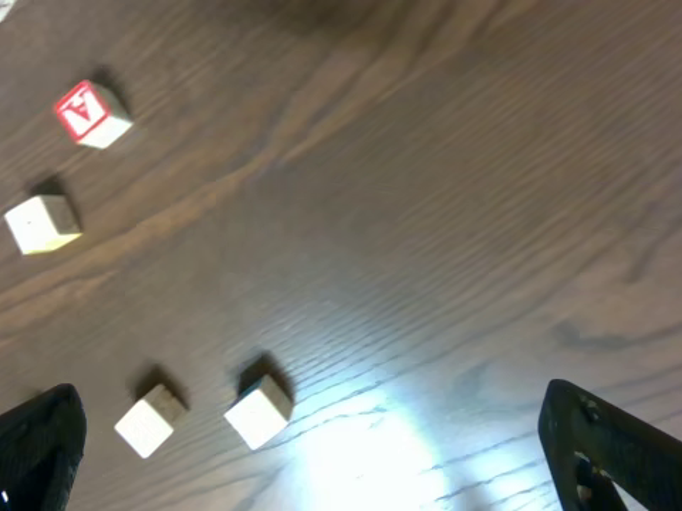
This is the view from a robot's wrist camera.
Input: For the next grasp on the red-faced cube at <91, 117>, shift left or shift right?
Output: left
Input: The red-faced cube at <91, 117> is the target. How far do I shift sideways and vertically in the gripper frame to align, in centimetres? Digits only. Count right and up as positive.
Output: [-13.7, 2.9]
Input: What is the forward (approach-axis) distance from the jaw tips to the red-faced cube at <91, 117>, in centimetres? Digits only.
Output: 23.1
